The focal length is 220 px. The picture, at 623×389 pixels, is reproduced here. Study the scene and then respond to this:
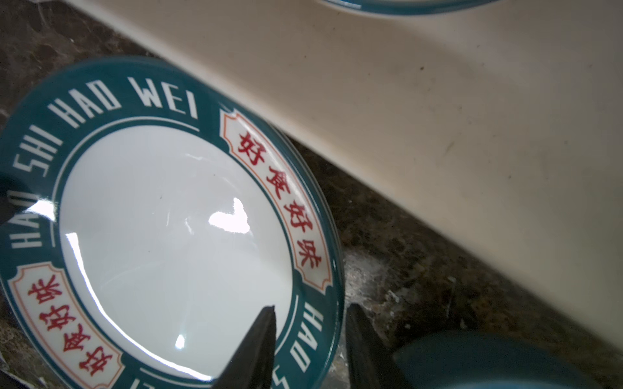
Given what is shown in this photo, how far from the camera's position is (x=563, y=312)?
11.1 cm

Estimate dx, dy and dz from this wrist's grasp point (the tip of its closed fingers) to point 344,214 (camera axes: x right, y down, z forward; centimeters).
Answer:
(1.9, -3.9, 2.6)

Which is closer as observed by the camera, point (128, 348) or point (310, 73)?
point (310, 73)

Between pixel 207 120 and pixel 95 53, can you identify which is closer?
pixel 207 120

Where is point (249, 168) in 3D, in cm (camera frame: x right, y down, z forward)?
(-3.0, -1.1, 10.4)

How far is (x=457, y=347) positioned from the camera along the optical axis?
94 millimetres

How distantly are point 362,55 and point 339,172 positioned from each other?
0.052 metres

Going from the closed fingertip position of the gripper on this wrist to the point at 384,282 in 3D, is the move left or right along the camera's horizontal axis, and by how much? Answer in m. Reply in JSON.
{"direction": "right", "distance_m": 0.042}

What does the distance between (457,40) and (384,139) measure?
48mm

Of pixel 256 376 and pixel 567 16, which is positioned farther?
pixel 567 16

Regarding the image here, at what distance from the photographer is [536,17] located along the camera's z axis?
88 mm

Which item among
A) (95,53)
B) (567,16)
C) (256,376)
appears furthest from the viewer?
(95,53)

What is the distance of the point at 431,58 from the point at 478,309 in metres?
0.123

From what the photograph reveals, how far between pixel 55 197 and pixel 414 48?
0.668 feet

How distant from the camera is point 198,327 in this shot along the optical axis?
132 mm

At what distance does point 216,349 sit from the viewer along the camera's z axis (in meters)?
0.132

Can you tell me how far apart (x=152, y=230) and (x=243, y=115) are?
8.9 centimetres

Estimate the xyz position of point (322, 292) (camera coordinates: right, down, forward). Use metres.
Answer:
(0.005, 0.045, 0.106)

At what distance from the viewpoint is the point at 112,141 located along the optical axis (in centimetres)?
11.4

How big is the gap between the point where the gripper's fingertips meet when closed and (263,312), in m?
0.020

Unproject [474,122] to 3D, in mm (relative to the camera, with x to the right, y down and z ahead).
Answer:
(74, -30, 99)

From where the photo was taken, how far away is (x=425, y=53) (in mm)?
97

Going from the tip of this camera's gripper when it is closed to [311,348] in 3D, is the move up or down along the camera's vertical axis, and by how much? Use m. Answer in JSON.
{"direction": "down", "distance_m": 0.025}

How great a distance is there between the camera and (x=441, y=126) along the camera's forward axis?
0.332ft

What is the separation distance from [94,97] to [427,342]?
0.191 m

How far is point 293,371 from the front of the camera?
0.387 feet

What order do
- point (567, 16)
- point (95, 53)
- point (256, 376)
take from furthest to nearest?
point (95, 53), point (567, 16), point (256, 376)
